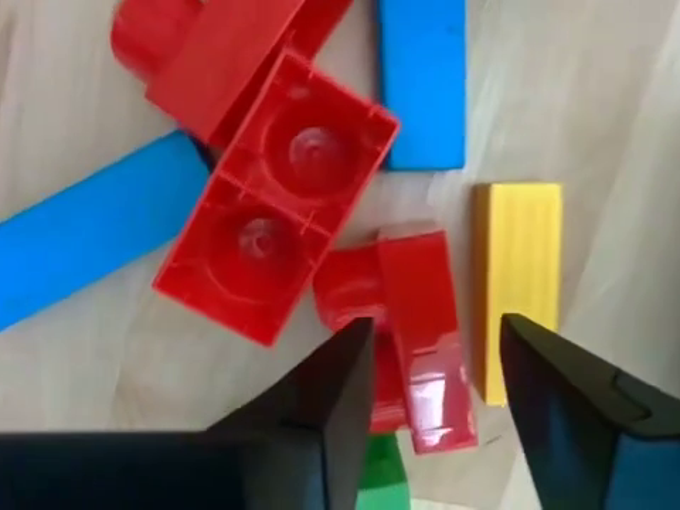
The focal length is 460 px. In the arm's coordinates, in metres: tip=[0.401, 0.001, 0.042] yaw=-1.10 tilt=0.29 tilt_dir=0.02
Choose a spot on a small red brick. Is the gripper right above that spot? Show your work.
Small red brick: at (417, 340)
Where the gripper would land: (421, 320)
Offset right in the image ≈ -0.002 m
Offset up in the image ≈ -0.006 m
Image right, in the arm's axes = (cos(yaw), sin(yaw)) = (cos(-1.10), sin(-1.10)) = (0.454, -0.891)
Image up, in the arm's axes = (-sin(yaw), cos(yaw)) = (0.891, 0.454)
Move = offset right × image right + offset up × image up = -0.002 × (0.454, -0.891) + (-0.006) × (0.891, 0.454) = (-0.006, -0.001) m
Goal = tip + move = (0.401, 0.001) + (-0.006, -0.001) = (0.395, 0.000) m
Length of the move = √((-0.006)² + (-0.001)²) = 0.006 m
Lined up (within 0.02 m)? 0.006 < 0.02, so yes
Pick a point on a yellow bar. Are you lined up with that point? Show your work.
Yellow bar: at (519, 285)
Where the gripper would land: (421, 320)
Offset right in the image ≈ 0.036 m
Offset up in the image ≈ 0.005 m
Image right, in the arm's axes = (cos(yaw), sin(yaw)) = (cos(-1.10), sin(-1.10)) = (0.454, -0.891)
Image up, in the arm's axes = (-sin(yaw), cos(yaw)) = (0.891, 0.454)
Move = offset right × image right + offset up × image up = 0.036 × (0.454, -0.891) + 0.005 × (0.891, 0.454) = (0.021, -0.030) m
Goal = tip + move = (0.401, 0.001) + (0.021, -0.030) = (0.422, -0.029) m
Length of the move = √(0.021² + (-0.030)²) = 0.037 m
Lined up (within 0.02 m)? 0.037 ≥ 0.02, so no
